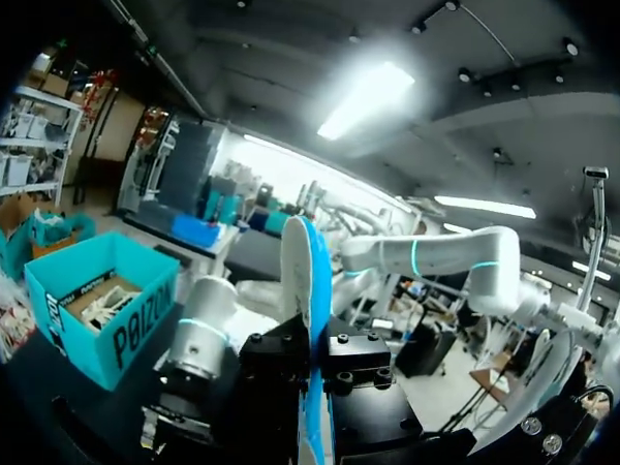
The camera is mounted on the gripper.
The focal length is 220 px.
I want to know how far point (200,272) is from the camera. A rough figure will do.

1.3 metres.

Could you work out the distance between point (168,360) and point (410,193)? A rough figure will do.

5.6 metres.

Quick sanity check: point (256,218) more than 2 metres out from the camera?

Yes.

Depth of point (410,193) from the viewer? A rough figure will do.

5.0 metres.

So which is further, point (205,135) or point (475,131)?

Point (475,131).

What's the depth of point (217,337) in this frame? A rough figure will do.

0.3 metres.

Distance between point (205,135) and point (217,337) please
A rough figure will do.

1.6 metres.

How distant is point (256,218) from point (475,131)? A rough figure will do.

4.1 metres.

